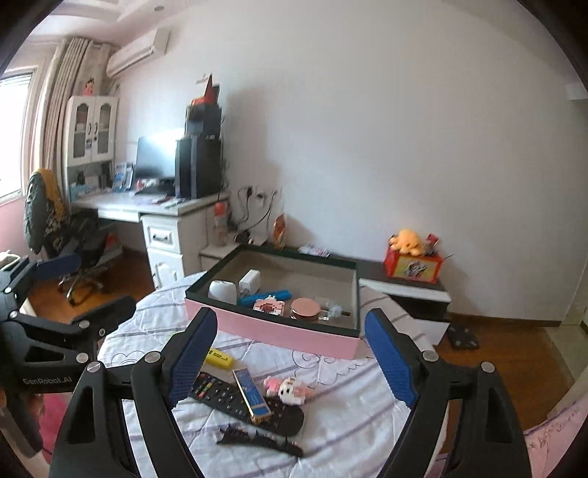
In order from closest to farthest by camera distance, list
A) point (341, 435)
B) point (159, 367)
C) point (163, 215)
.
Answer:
point (159, 367) < point (341, 435) < point (163, 215)

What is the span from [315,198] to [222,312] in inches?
45.12

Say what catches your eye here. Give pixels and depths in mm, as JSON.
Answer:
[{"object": "slim box", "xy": [251, 395], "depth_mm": 212}, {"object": "bench", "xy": [349, 434], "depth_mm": 187}]

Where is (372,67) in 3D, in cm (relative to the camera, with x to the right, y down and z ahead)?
(50.6, -112.5, 97.2)

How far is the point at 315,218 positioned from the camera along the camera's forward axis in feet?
4.602

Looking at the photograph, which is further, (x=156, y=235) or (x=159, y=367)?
(x=156, y=235)

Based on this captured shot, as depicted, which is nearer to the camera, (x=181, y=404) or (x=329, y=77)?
(x=181, y=404)

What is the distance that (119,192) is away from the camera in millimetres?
1552

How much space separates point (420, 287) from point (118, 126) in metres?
2.876

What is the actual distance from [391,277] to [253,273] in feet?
3.305

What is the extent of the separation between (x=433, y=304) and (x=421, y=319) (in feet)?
0.349

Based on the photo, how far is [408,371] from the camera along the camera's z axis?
0.210 feet

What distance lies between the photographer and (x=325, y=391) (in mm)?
248

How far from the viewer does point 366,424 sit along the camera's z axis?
19.7cm

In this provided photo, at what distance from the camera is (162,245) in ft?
3.618

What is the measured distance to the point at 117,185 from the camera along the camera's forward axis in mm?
1628

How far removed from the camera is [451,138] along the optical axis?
1.005 metres

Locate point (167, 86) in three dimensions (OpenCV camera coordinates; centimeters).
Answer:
(-100.9, -136.3, 128.6)
